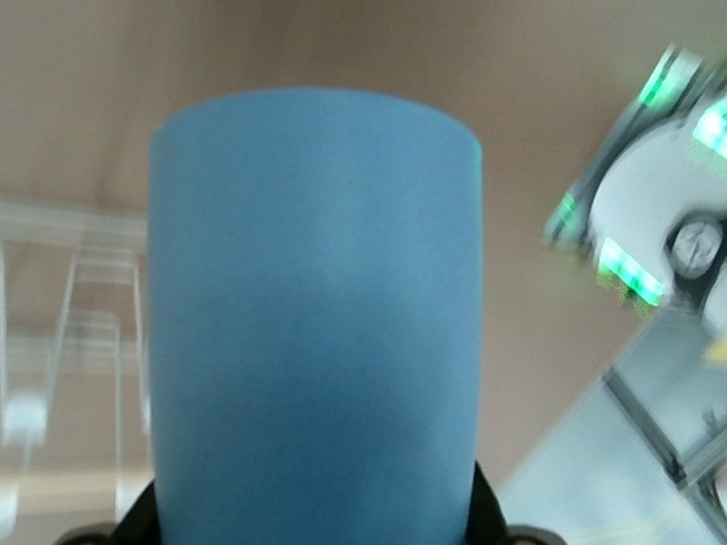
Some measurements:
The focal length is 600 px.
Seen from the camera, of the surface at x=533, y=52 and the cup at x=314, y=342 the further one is the surface at x=533, y=52.
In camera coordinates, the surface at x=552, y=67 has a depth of 46.4 cm.
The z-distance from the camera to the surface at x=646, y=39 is 47.4 cm.
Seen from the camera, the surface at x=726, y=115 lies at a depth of 53.3 cm.
